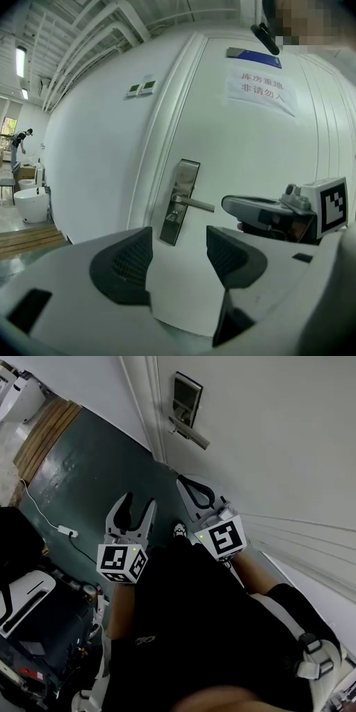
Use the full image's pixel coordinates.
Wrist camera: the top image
does the silver lock plate at 180,201 exceed 20 cm in distance from the camera
Answer yes or no.
Answer: Yes
Tell me how far it is between the silver lock plate at 180,201 and the lever at 195,203. Use centimetres. No need to be exact. Digits only.
Answer: 6
how far is it the surface at 150,198 to the surface at 126,140
Use centimetres. No need to be exact. Digits only.
Answer: 31
How far is the surface at 197,231 from where the picture was taken, in centimetres? No need to be exact. Digits only.
Answer: 34
How much distance separates the camera from the lever at 195,203, in centimetres? No need to be exact. Digits only.
Answer: 31
When you look at this photo, can you tell me which of the two, the surface at 135,120 or the surface at 180,235, is positioned farther away from the camera that took it?
Answer: surface at 135,120
